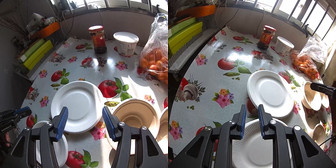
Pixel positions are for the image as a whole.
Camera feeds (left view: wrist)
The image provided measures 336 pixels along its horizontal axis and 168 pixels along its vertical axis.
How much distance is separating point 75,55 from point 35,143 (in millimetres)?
439

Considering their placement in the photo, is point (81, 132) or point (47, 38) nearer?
point (81, 132)

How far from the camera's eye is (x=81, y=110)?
0.763 feet

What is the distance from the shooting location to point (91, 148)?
0.16 metres

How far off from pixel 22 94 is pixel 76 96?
1.14 m

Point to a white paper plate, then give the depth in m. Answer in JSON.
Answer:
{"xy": [77, 107], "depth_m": 0.242}

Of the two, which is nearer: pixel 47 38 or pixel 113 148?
pixel 113 148

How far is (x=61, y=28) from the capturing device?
0.56 metres

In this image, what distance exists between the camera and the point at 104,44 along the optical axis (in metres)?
0.34

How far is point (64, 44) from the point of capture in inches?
19.20

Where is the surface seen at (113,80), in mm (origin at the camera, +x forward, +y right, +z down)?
(267, 102, -15)

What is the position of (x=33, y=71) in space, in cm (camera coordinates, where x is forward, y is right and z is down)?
(48.5, -35.7, -9.6)

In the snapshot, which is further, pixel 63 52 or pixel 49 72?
pixel 63 52

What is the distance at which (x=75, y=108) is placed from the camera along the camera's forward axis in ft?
0.79

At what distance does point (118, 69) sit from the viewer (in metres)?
0.29

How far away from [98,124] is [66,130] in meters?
0.10

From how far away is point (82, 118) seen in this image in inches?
8.59

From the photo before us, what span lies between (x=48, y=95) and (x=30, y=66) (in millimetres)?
307
